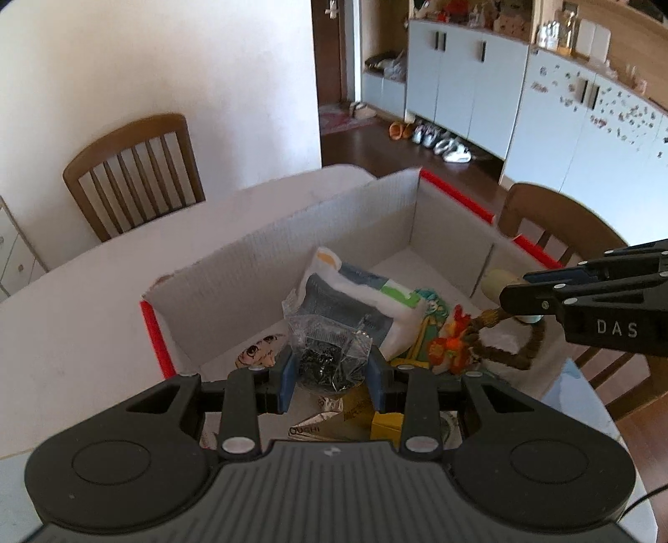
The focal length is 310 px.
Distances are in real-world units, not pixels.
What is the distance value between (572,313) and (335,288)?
17.7 cm

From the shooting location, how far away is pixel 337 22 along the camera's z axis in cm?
215.2

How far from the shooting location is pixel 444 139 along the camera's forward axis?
203.7 cm

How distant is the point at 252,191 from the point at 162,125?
2.040 ft

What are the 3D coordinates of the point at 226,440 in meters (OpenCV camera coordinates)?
(-0.023, 0.036, 0.060)

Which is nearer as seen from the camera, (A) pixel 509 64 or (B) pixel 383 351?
(B) pixel 383 351

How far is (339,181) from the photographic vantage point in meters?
0.477

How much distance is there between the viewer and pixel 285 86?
39.48 inches

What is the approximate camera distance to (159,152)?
0.872 meters

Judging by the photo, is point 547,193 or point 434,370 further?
point 547,193

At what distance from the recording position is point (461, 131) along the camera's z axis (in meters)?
1.888

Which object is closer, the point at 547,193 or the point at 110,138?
the point at 547,193

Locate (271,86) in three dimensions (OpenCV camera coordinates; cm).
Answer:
(-21.8, -70.1, 97.6)

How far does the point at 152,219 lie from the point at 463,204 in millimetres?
1059

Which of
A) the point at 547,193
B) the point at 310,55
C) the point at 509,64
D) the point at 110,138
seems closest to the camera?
the point at 547,193

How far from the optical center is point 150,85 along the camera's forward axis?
0.746 metres

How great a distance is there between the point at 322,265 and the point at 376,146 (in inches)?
85.51

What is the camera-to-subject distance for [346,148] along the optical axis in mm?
2165

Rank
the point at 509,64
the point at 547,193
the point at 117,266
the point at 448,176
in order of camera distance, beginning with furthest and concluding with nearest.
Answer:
the point at 448,176
the point at 509,64
the point at 547,193
the point at 117,266

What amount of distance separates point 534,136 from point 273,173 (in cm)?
148.1

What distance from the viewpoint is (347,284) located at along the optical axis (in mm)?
246

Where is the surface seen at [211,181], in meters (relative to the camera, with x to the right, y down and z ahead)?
(-0.464, -0.379, 1.118)

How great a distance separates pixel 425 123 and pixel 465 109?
0.466m
